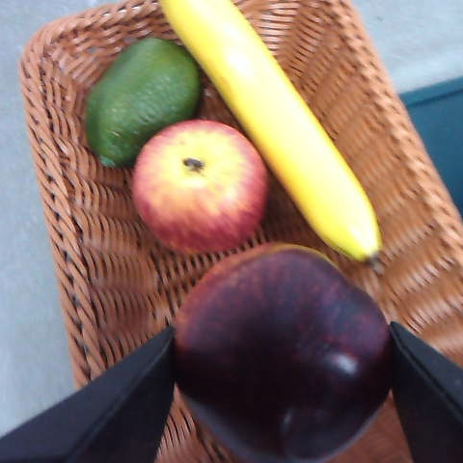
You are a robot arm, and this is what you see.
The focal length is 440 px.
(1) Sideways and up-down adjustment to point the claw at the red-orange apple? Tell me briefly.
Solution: Translate 4.1 centimeters to the left and 1.9 centimeters up.
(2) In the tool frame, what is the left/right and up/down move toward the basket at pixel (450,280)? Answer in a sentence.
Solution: It's 8.3 centimeters to the right and 3.0 centimeters down in the gripper's frame.
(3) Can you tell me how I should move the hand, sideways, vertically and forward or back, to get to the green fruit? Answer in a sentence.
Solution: The green fruit is 8.0 centimeters to the left, 5.5 centimeters up and 14.9 centimeters forward.
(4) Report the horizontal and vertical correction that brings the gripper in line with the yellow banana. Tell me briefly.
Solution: Just 0.5 centimeters to the left and 4.0 centimeters up.
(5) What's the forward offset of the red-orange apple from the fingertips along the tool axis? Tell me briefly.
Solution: The red-orange apple is 10.1 centimeters ahead.
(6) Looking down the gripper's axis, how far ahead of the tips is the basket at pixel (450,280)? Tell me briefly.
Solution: Looks like 9.5 centimeters.
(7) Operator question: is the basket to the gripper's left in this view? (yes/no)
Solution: no
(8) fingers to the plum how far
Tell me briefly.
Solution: About 2.6 centimeters.
